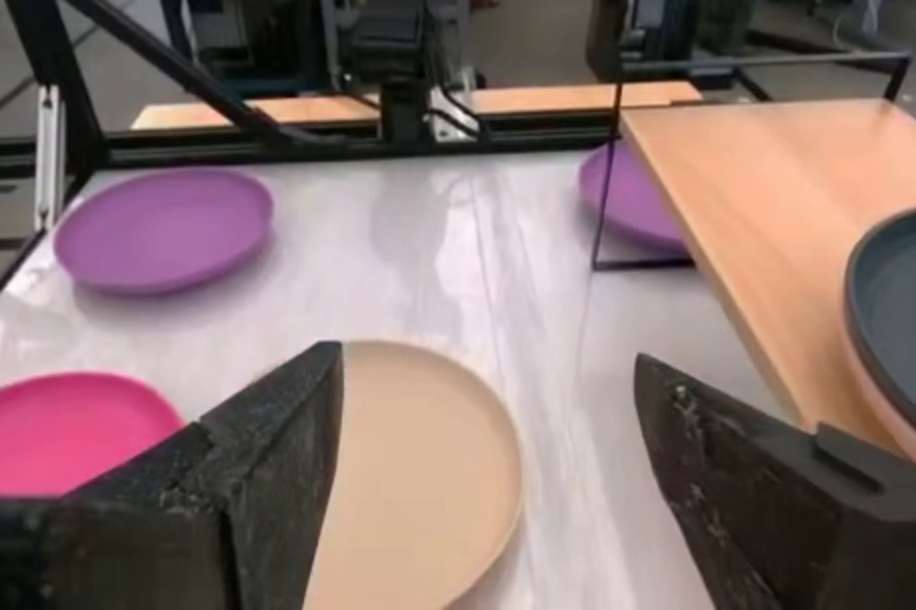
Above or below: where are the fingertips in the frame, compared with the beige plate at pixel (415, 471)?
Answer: above
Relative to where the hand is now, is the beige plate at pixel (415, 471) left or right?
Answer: left
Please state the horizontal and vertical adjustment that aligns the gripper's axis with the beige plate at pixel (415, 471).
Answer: left: 1.1 cm and down: 20.8 cm
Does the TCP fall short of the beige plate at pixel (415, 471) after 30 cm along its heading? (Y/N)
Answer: N
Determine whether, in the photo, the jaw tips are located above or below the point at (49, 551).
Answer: above
